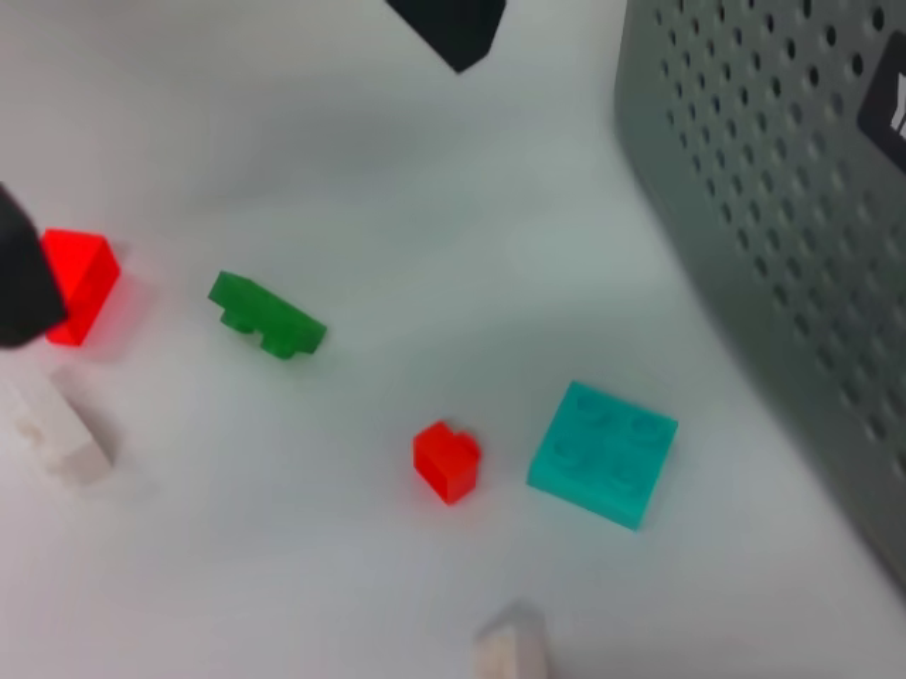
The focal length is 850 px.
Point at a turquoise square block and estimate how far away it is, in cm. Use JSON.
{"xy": [602, 453], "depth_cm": 22.7}
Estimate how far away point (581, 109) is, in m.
0.33
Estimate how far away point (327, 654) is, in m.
0.20
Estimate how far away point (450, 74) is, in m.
0.34
